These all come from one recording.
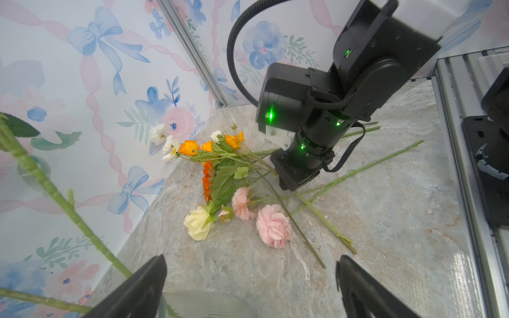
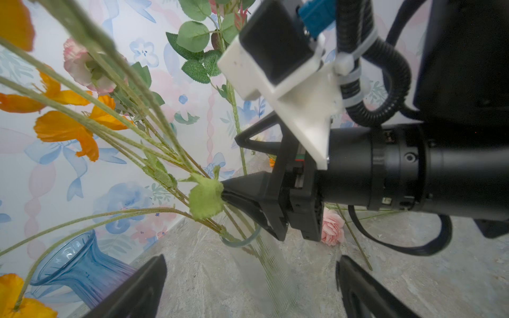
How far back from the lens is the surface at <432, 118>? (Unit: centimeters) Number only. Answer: 10.2
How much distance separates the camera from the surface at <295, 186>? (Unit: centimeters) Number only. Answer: 12.0
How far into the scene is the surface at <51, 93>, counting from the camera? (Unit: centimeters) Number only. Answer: 14.9
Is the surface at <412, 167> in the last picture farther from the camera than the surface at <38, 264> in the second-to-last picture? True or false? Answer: false
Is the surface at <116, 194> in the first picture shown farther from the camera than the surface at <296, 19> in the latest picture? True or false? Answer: true
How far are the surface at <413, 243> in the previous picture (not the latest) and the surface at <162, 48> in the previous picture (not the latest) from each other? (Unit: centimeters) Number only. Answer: 80.8
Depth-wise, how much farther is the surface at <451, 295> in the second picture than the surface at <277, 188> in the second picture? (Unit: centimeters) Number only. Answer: 15.0
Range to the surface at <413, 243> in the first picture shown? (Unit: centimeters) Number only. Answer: 26.8
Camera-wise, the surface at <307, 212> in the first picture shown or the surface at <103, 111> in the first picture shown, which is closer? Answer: surface at <307, 212> in the first picture shown
